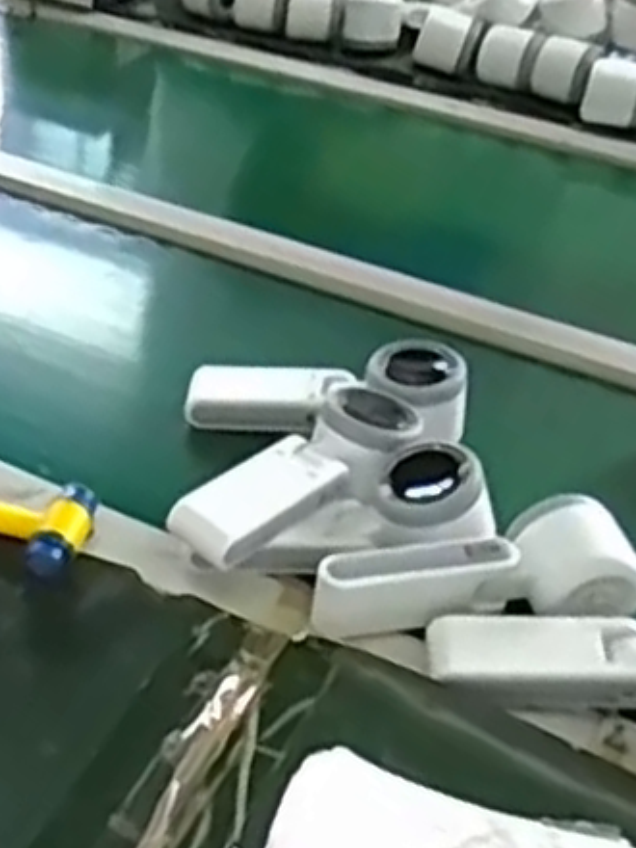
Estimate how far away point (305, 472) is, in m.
0.666
